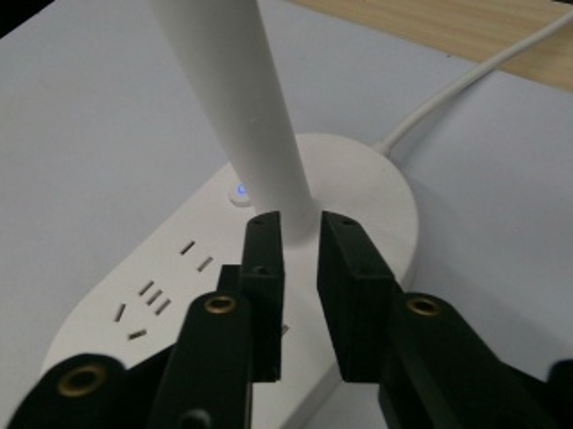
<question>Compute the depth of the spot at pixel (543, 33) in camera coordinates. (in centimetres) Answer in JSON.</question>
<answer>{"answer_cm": 23.0}</answer>
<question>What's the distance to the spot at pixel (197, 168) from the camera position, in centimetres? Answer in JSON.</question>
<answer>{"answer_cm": 23.0}</answer>
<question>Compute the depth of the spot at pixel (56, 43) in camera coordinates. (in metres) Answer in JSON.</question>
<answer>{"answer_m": 0.354}</answer>
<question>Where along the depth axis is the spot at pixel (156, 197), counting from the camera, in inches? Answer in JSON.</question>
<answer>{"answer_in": 8.9}</answer>
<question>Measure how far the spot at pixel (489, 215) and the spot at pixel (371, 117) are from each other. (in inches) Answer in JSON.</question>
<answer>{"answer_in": 3.2}</answer>
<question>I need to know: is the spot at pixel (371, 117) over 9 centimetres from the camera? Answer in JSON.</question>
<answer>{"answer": true}</answer>
